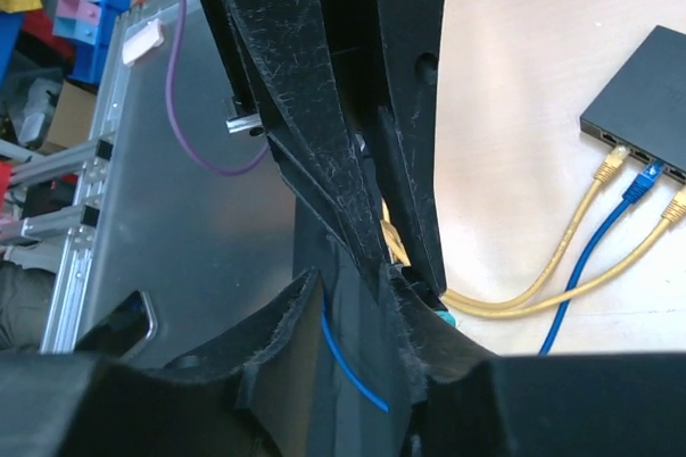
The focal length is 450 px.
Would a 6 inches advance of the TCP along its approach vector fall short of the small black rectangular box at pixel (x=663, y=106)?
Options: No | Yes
Yes
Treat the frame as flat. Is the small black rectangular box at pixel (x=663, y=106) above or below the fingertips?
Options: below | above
above
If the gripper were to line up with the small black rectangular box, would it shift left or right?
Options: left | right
right
